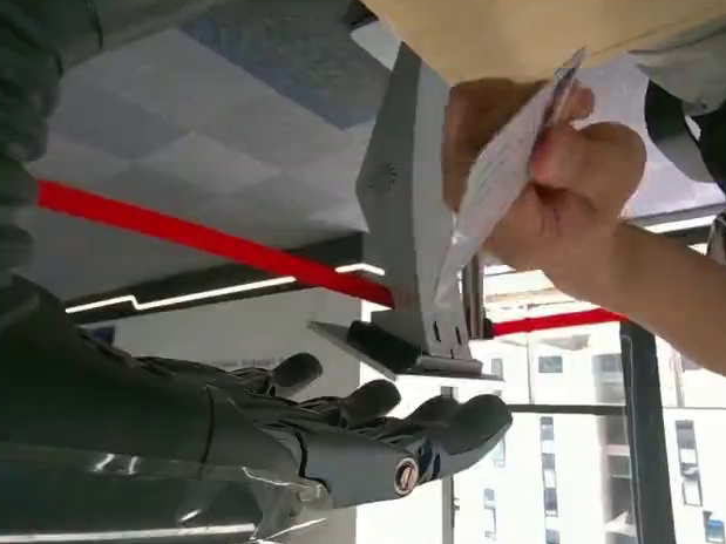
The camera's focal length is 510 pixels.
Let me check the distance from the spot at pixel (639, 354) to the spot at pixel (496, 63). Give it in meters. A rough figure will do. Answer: 2.93 m
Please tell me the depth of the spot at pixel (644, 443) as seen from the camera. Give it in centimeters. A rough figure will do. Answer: 279 cm
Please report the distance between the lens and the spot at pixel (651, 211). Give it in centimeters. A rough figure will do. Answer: 322 cm
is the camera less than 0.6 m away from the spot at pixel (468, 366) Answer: No
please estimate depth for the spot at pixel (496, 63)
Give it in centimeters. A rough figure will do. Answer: 52 cm
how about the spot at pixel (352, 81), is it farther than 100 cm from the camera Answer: Yes
